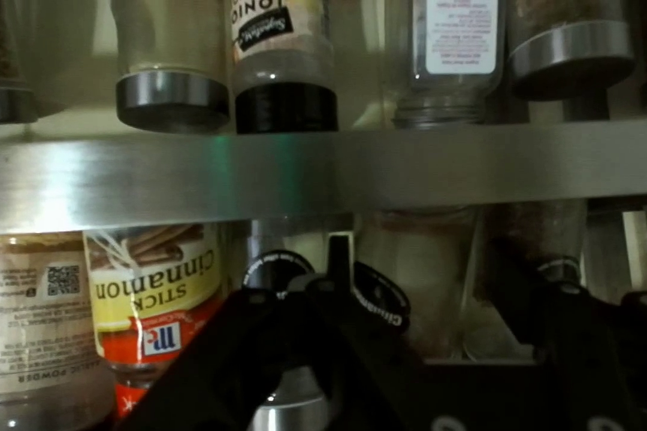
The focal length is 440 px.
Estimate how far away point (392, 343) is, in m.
0.093
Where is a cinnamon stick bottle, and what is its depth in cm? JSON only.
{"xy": [157, 280], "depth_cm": 14.2}
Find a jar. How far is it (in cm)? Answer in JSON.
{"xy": [171, 87], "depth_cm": 16.5}
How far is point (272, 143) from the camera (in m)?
0.128
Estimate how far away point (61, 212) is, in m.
0.118
